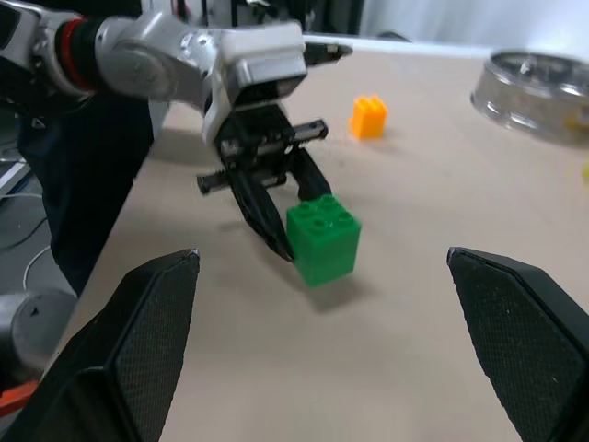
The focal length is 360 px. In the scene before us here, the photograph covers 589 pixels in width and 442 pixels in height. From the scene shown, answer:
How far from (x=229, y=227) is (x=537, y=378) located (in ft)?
0.764

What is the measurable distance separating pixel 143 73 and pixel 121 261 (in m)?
0.141

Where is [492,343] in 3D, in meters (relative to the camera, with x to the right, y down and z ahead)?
(0.046, 0.028, 0.081)

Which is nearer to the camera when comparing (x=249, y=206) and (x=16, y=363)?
(x=249, y=206)

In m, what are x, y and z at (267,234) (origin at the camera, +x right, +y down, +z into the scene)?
(-0.015, 0.010, 0.231)

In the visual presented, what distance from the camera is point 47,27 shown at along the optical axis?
0.281 m

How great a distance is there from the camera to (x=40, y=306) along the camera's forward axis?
0.363 metres

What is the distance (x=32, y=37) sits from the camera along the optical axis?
28.2 cm

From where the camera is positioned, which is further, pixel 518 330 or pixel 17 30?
pixel 17 30

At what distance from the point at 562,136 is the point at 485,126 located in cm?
9.2

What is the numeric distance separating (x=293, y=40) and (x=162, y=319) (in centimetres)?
17.9

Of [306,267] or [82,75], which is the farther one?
[82,75]

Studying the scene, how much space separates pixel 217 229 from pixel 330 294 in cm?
10.0

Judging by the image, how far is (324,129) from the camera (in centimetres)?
27.5

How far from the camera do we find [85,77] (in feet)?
0.964

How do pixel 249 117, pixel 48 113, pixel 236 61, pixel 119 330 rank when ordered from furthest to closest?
pixel 48 113
pixel 249 117
pixel 236 61
pixel 119 330

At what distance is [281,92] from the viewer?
230 millimetres

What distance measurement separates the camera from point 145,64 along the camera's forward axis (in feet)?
0.877

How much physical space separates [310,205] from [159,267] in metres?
0.149

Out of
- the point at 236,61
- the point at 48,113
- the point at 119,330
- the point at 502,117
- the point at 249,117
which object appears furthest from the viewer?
the point at 502,117

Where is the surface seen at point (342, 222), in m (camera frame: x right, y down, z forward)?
(0.030, 0.002, 0.210)

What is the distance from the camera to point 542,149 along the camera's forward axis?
44.9 centimetres

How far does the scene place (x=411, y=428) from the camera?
17.0 centimetres
